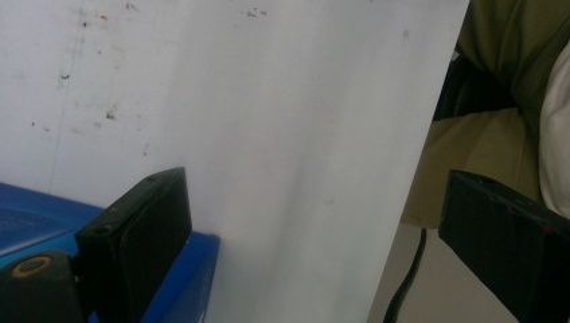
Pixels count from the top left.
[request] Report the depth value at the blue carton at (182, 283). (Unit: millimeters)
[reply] ~180 millimeters
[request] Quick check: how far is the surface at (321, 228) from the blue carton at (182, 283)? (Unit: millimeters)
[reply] ~121 millimeters
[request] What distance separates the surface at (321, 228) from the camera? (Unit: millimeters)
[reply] ~252 millimeters
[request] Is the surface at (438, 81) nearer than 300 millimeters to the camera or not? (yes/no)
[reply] yes
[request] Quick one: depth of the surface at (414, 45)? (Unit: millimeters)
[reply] ~232 millimeters
